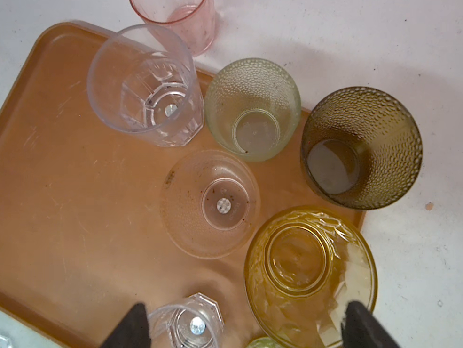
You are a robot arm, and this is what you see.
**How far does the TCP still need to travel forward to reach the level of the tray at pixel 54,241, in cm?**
17.6 centimeters

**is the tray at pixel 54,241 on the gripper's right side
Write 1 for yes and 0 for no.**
0

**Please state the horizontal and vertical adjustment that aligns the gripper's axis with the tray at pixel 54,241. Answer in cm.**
18.0 centimeters to the left and 13.6 centimeters down

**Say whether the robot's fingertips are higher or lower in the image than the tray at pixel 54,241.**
lower

